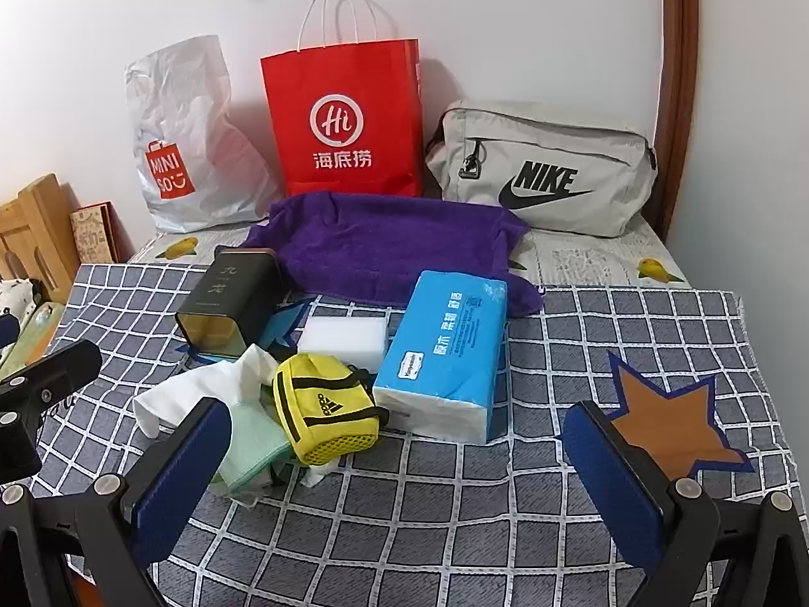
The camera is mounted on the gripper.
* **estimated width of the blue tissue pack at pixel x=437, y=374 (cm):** 8.7
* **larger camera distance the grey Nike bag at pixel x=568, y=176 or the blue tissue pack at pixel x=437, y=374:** grey Nike bag
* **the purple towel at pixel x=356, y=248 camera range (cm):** 53.8
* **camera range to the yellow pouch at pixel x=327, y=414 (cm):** 28.4
